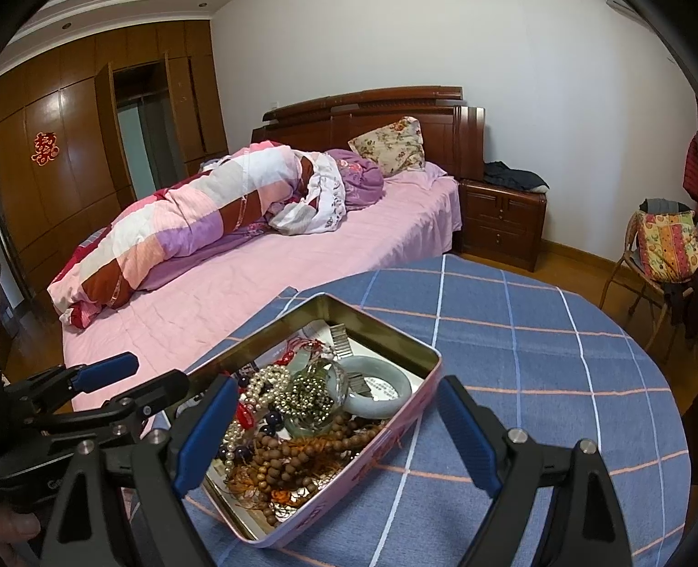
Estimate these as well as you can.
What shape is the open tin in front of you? The tin is rectangular with rounded corners.
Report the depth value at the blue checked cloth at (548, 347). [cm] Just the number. 24.5
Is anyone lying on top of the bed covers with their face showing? No, nobody is.
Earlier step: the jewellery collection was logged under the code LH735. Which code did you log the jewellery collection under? The jewellery collection was logged under LH735.
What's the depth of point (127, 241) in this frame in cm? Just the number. 66.9
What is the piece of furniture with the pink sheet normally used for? It is a bed, normally used for sleeping.
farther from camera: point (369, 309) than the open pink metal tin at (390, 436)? yes
